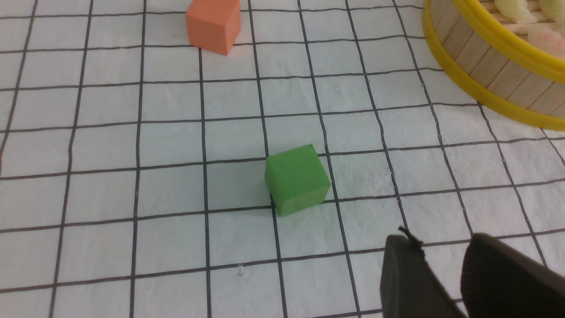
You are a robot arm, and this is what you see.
Query: Can you estimate how wide the green cube actually is? (in mm) Just the number.
Result: 44
Query: Range to the green cube? (in mm) Just the number.
Result: 270
